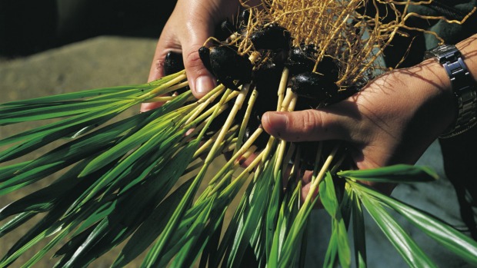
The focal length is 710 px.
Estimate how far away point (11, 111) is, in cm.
53.9
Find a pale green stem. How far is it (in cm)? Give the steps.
Pixel: (227, 124)
Edges: (206, 163), (247, 86)
Apparent size = sqrt((247 - 206)^2 + (163 - 86)^2) = 87 px
True size ≈ 6.8 cm
Depth = focal length * true size / apparent size = 710 * 6.8 / 87 = 55.5 cm
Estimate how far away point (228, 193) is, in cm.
53.0
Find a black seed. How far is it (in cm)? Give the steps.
Pixel: (313, 86)
Edges: (291, 81), (336, 91)
Apparent size = sqrt((336 - 291)^2 + (91 - 81)^2) = 46 px
True size ≈ 3.4 cm
Depth = focal length * true size / apparent size = 710 * 3.4 / 46 = 52.5 cm
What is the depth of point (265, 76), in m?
0.557
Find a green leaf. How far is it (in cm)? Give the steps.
Pixel: (392, 174)
Edges: (337, 174), (436, 173)
Apparent size = sqrt((436 - 337)^2 + (174 - 173)^2) = 99 px
True size ≈ 6.3 cm
Depth = focal length * true size / apparent size = 710 * 6.3 / 99 = 45.2 cm
